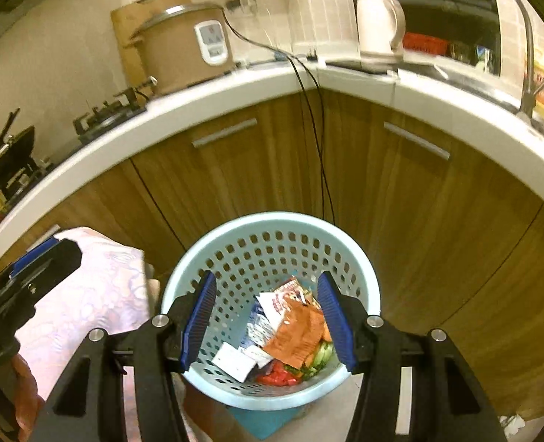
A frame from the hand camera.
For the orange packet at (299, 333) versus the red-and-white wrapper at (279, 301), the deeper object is the red-and-white wrapper.
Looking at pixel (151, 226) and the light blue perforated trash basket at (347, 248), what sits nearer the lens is the light blue perforated trash basket at (347, 248).
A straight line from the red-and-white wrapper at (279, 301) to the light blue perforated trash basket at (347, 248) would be 16.7 centimetres long.
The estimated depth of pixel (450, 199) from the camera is 30.5 centimetres.
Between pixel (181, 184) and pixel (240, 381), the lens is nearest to pixel (240, 381).
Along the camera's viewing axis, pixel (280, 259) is 39.9 centimetres out.
